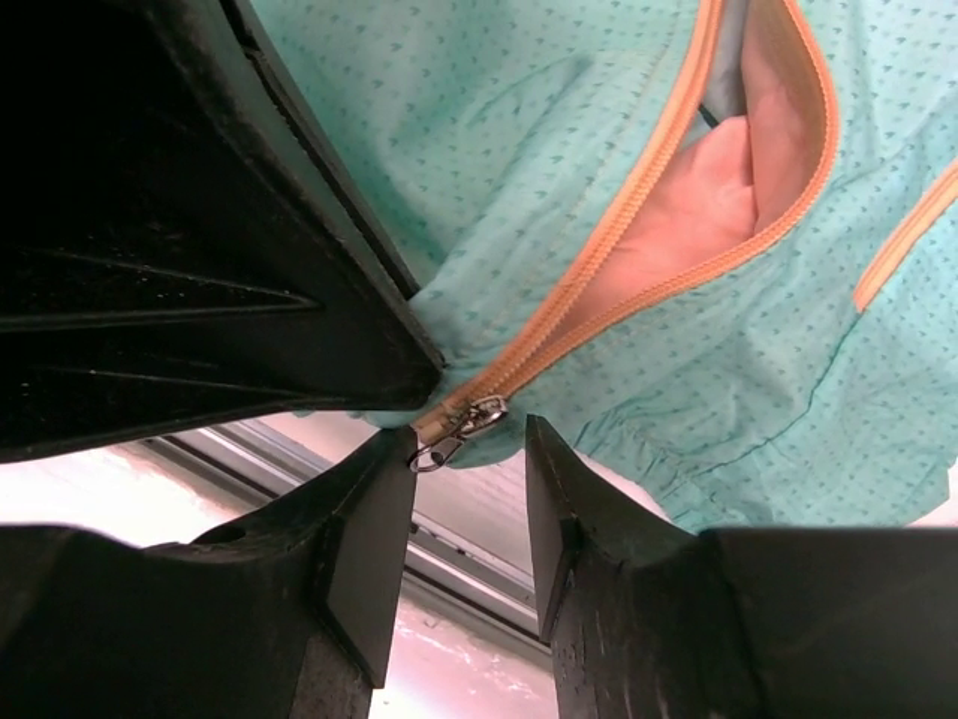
Where in the image do you see any zipper, and how far from the camera (in centimeters)? Write 'n/a' for anything that's not in the picture.
(518, 348), 13.2 cm
